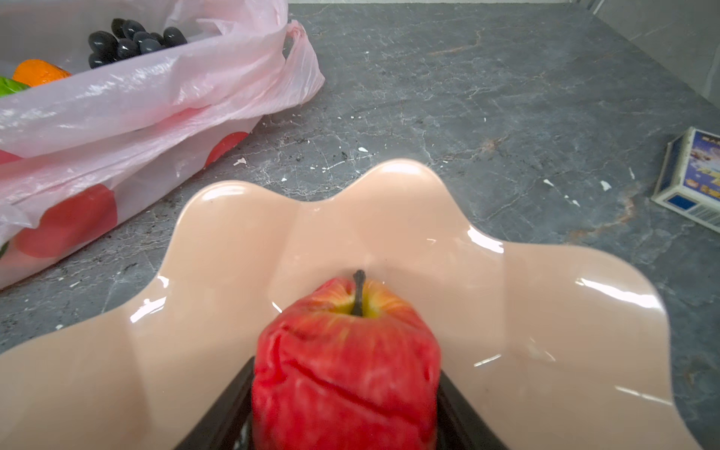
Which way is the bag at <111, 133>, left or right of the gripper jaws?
Confirmed: left.

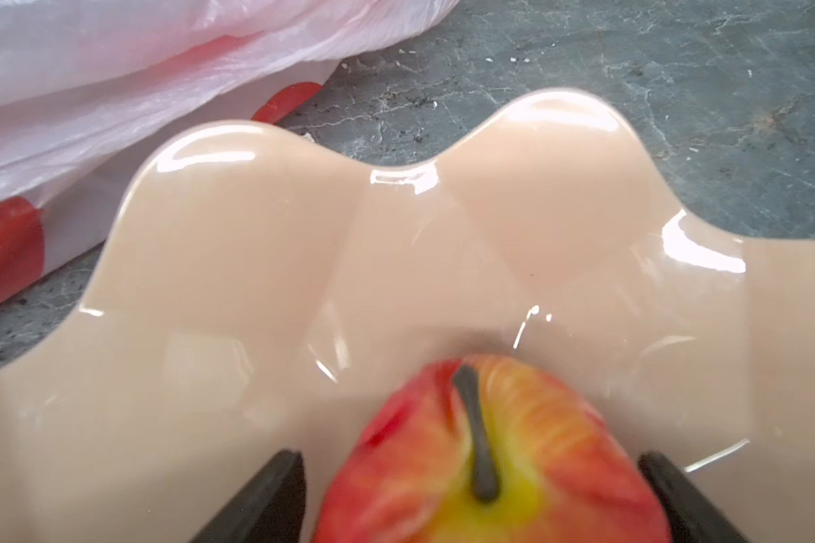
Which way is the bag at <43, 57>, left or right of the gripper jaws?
Confirmed: left.

